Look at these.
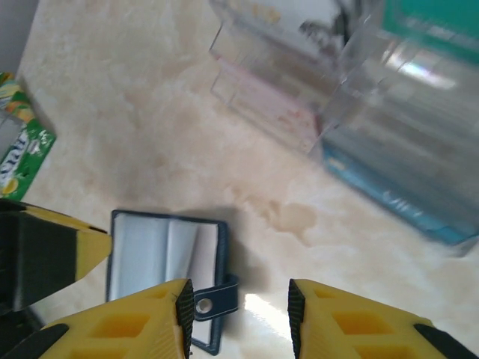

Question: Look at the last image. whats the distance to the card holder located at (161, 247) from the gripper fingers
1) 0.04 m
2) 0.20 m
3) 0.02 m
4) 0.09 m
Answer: 2

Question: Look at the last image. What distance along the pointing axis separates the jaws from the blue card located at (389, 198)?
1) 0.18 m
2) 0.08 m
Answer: 2

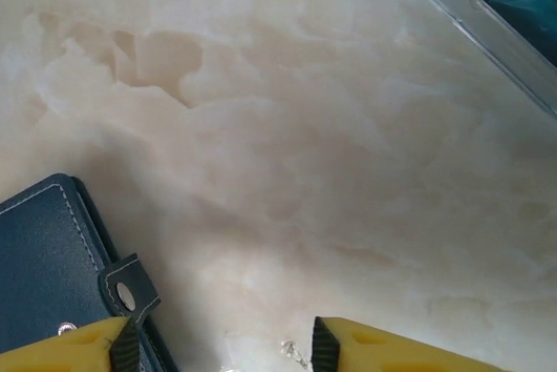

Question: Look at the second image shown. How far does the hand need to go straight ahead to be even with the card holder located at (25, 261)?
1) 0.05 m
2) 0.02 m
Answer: 1

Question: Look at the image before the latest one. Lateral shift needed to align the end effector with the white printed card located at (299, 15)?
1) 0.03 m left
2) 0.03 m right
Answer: 2

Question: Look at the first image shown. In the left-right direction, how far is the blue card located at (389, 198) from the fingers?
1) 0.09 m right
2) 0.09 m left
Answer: 1

